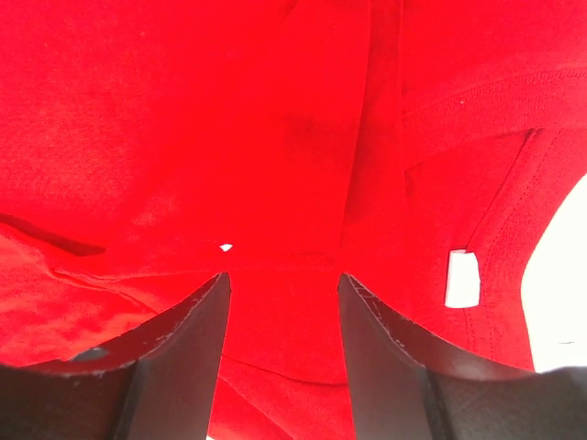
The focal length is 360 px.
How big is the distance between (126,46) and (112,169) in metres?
0.060

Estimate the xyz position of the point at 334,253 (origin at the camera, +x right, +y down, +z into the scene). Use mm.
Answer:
(19, 11, 184)

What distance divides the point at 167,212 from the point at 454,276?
0.483ft

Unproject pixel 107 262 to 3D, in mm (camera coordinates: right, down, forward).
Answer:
(-103, 16, 191)

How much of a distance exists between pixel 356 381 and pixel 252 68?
0.450ft

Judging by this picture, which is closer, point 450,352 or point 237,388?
point 450,352

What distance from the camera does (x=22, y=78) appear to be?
17.8cm

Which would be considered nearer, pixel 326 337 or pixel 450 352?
pixel 450 352

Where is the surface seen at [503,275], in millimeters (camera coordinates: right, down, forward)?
(99, 20, 173)

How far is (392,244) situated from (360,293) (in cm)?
6.5

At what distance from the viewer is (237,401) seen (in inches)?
8.40

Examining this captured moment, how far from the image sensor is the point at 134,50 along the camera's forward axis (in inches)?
6.52

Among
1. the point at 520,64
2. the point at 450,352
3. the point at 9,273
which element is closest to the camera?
the point at 450,352

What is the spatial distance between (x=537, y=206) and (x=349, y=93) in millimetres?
100

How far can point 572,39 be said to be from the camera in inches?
5.67

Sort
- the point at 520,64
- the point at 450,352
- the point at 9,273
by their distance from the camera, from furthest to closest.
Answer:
the point at 9,273 > the point at 520,64 > the point at 450,352

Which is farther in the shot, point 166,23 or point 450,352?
point 166,23

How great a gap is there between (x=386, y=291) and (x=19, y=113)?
0.702 feet

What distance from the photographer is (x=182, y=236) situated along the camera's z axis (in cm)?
18.6

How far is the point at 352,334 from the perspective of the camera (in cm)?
12.2

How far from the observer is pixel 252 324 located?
20.0cm

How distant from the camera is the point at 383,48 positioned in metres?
0.154

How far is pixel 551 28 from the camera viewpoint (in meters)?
0.144
